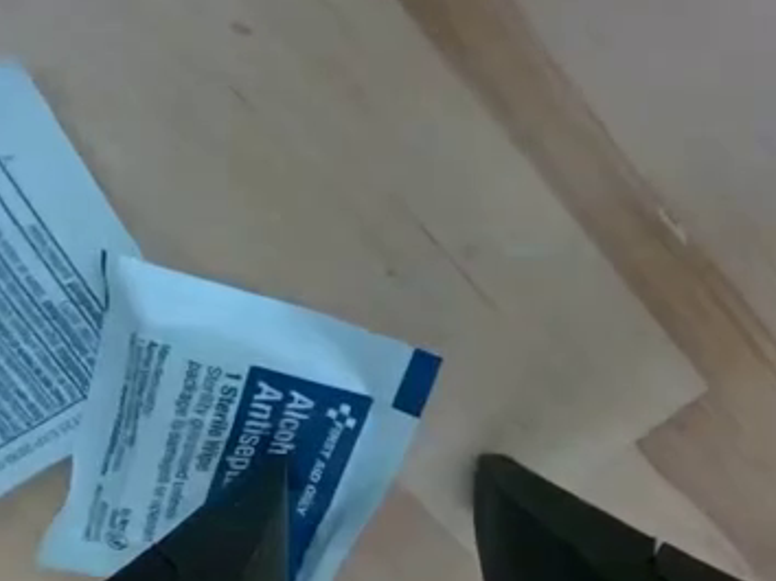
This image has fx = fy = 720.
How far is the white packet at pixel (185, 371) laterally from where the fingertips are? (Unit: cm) Left 3.0 cm
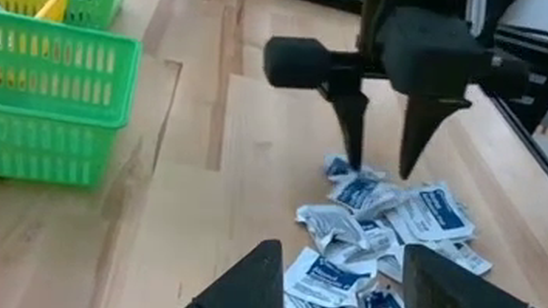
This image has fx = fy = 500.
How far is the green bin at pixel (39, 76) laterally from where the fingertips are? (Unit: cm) Left 20.1 cm
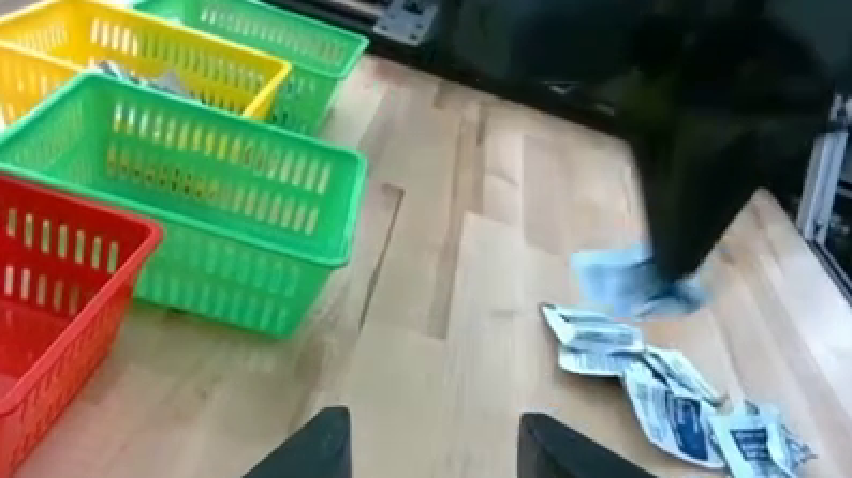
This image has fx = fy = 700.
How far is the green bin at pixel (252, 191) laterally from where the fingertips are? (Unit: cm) Left 8.3 cm
